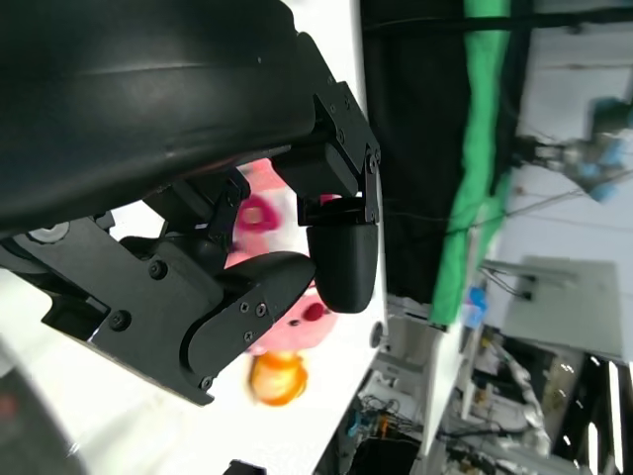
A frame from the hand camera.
Judging by eye, the spot at <477, 196> is 1071mm from the camera.
Going straight from the spot at <369, 194> to the spot at <394, 407> covers 3255mm.
Judging by eye, the spot at <394, 407> is 3053mm from the camera.
